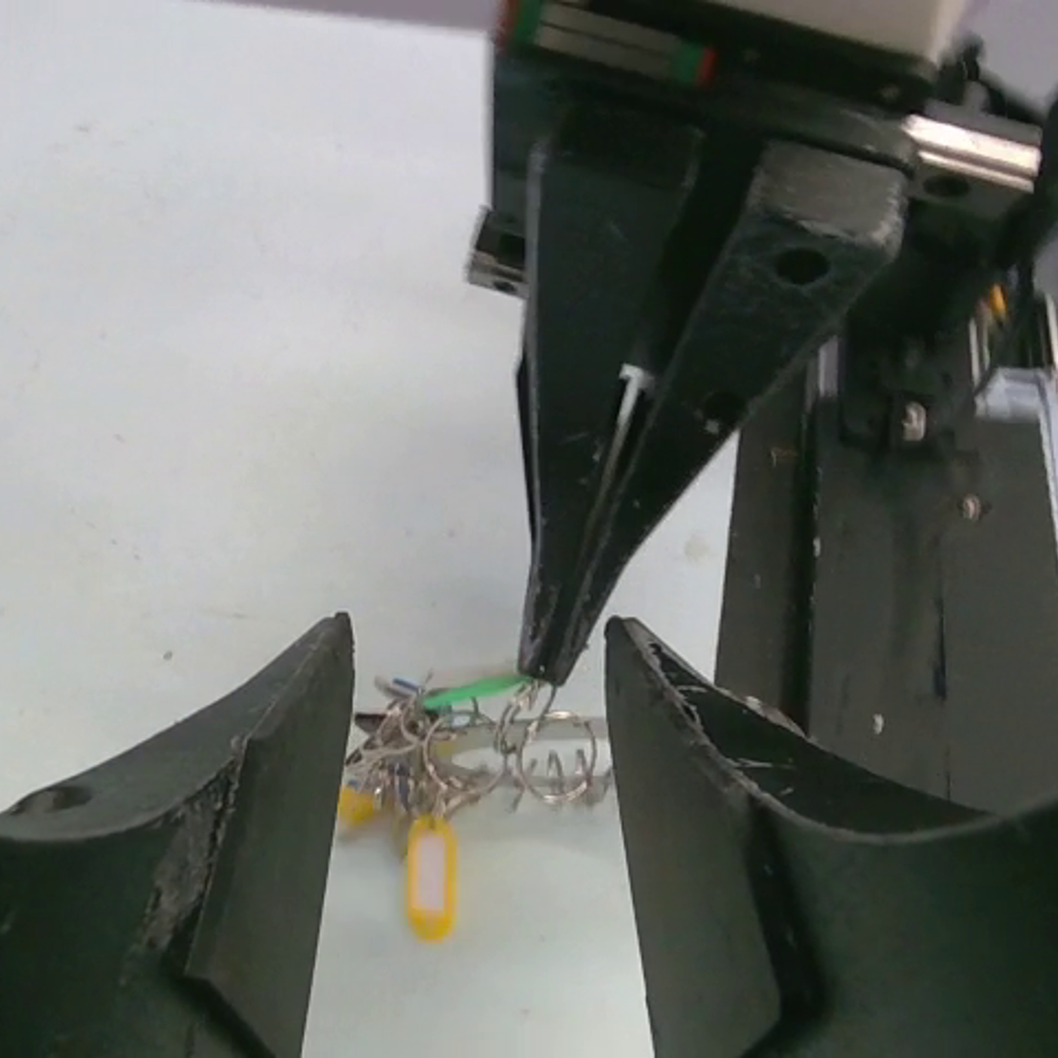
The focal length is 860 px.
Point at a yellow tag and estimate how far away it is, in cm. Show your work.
Position in the image: (428, 876)
Opposite edges: (430, 816), (430, 940)
Size in the image = 940 - 816 = 124 px
Physical size ≈ 4.8 cm
Depth = focal length × physical size / size in the image = 860 × 4.8 / 124 = 33.3 cm
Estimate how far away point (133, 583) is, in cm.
42.1
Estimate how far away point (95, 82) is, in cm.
62.6
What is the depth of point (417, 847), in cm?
35.8
